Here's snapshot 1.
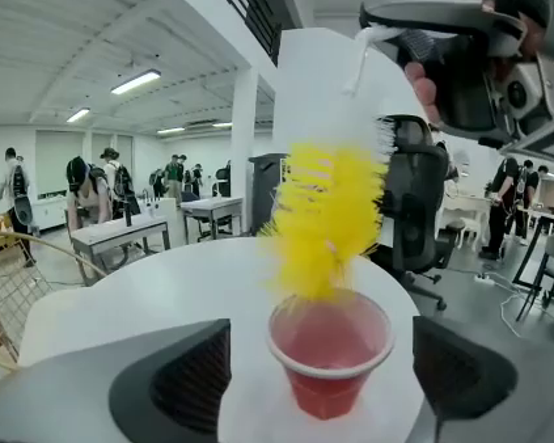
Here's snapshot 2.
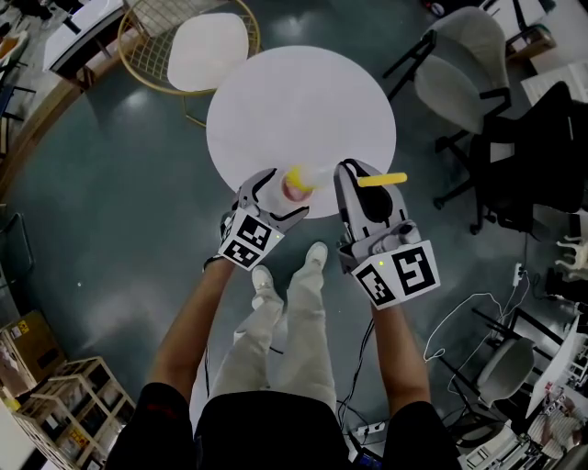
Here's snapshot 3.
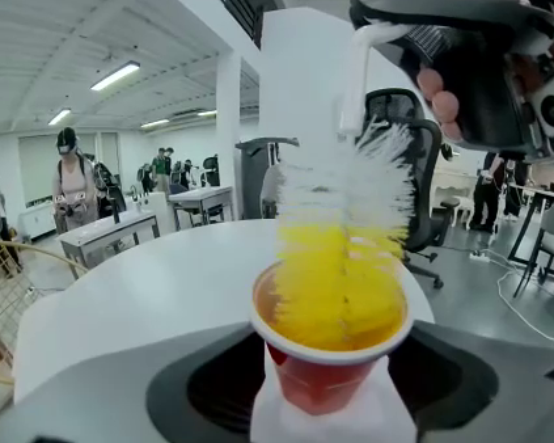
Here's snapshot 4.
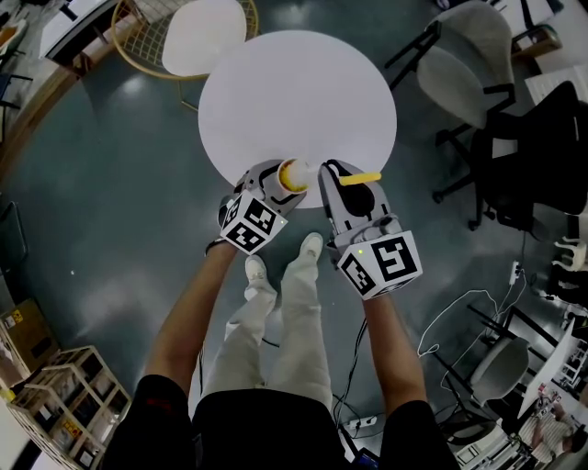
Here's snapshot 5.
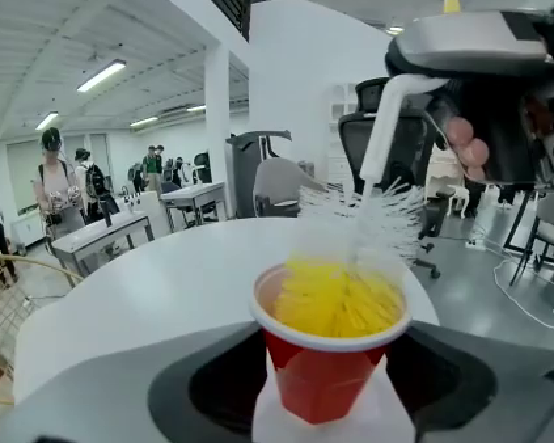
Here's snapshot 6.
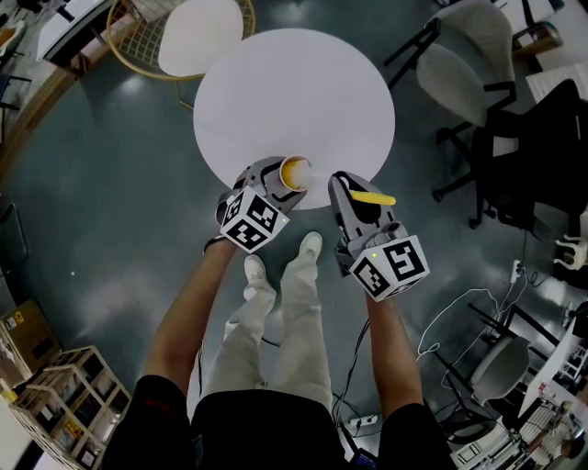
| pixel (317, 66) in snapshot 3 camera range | 9 ft. |
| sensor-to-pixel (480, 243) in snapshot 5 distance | 4 ft. |
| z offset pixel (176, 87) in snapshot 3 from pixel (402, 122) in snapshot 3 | 10 ft. |
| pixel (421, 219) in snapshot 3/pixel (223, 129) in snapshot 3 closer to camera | Pixel (421, 219) in snapshot 3. |
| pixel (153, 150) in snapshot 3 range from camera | 20 ft. |
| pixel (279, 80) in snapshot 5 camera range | 9 ft. |
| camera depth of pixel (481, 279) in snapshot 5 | 3 ft. |
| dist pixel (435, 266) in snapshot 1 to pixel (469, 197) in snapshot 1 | 8 ft. |
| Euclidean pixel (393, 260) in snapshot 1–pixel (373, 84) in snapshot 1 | 11 ft. |
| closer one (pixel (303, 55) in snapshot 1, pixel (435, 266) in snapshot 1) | Pixel (435, 266) in snapshot 1. |
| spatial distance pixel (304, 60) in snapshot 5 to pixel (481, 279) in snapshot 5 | 12 ft. |
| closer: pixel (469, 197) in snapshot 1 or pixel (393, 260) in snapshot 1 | Pixel (393, 260) in snapshot 1. |
